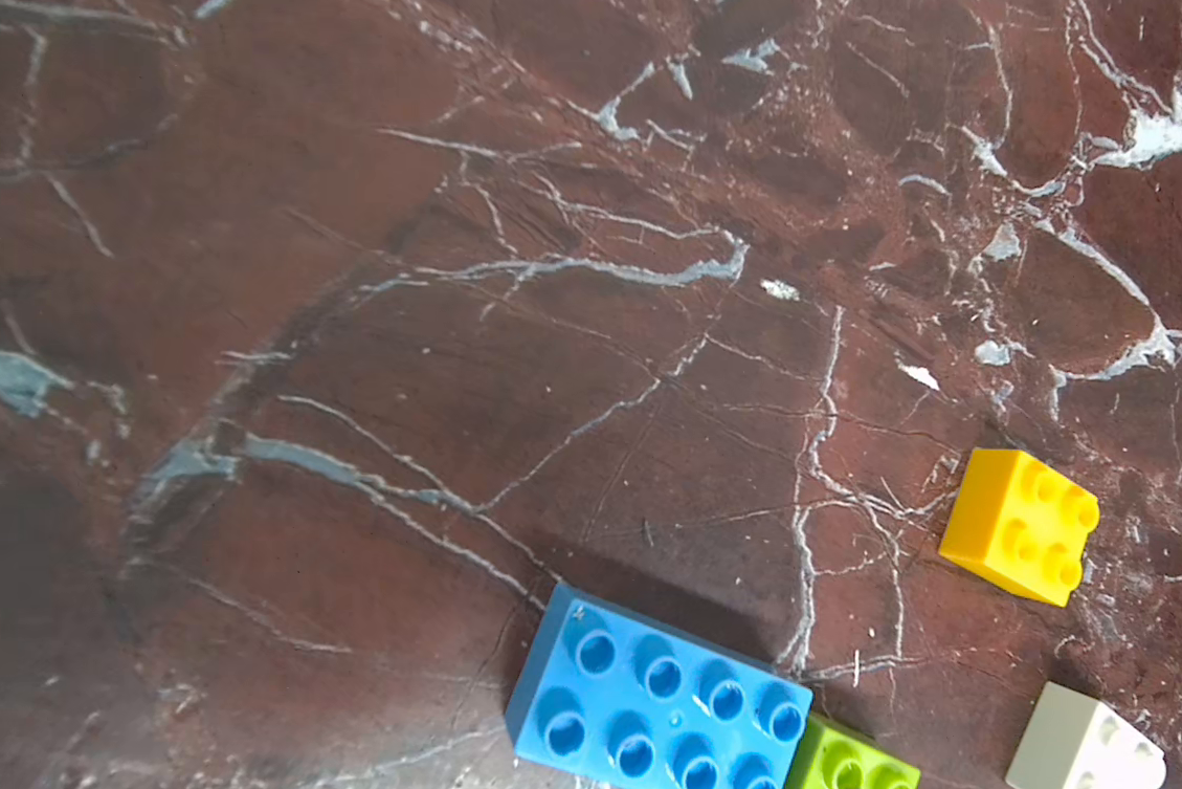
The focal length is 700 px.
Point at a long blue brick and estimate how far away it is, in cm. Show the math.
Location: (655, 724)
Opposite edges: (525, 664), (791, 772)
Span in the image = √((791 - 525)² + (772 - 664)²) = 287 px
Actual span ≈ 6.7 cm
Distance = focal length × actual span / span in the image = 700 × 6.7 / 287 = 16.3 cm
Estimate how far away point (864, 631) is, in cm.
19.5
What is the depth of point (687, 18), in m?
0.178
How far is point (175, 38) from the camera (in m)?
0.139
